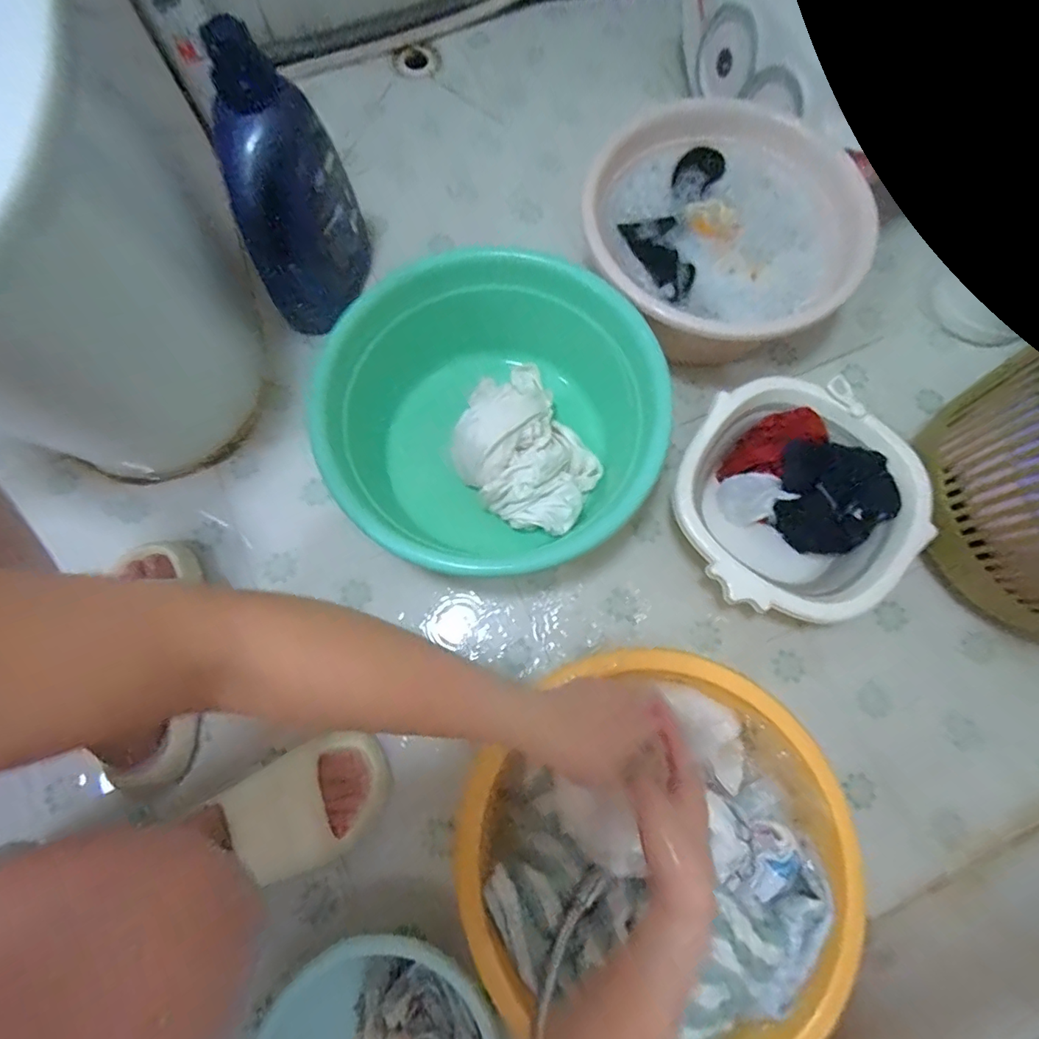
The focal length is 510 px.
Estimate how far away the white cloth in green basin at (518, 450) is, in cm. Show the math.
Edges: (475, 387), (570, 530)
True size ≈ 21.6 cm
Size in the image = √((570 - 475)² + (530 - 387)²) = 172 px
Depth = focal length × true size / size in the image = 510 × 21.6 / 172 = 64.0 cm
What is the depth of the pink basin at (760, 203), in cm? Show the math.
Edges: (582, 227), (880, 227)
True size ≈ 39.9 cm
Size in the image = 880 - 582 = 298 px
Depth = focal length × true size / size in the image = 510 × 39.9 / 298 = 68.3 cm
